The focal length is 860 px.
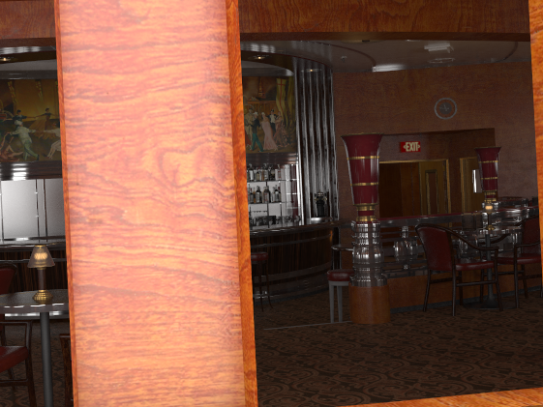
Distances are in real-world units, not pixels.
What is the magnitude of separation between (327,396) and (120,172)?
3085 millimetres

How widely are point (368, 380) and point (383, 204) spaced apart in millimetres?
13867

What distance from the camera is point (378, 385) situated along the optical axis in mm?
5133

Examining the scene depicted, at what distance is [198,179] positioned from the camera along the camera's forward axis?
7.08ft

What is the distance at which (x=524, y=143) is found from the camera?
15.0 m

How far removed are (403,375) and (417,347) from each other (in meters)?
0.93

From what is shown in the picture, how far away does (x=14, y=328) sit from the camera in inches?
417

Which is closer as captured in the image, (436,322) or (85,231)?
(85,231)

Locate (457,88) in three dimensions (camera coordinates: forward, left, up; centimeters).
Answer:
(1500, -318, 198)

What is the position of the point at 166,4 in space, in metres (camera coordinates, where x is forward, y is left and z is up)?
(2.14, 0.26, 0.50)

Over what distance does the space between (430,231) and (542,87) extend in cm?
549

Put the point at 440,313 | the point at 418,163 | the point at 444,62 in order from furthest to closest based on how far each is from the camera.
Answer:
1. the point at 418,163
2. the point at 444,62
3. the point at 440,313

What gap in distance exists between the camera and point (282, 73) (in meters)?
14.9

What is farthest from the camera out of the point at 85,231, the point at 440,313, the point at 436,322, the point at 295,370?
the point at 440,313

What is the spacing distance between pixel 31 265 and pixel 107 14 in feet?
7.12

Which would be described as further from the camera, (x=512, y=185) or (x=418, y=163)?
(x=418, y=163)

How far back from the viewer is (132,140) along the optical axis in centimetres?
212

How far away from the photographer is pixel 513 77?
49.1 feet

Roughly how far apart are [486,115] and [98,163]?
533 inches

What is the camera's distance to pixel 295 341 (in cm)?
667

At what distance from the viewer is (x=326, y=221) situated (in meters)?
13.3

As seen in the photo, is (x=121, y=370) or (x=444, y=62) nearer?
(x=121, y=370)

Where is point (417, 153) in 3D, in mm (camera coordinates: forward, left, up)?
(15987, -2667, 926)
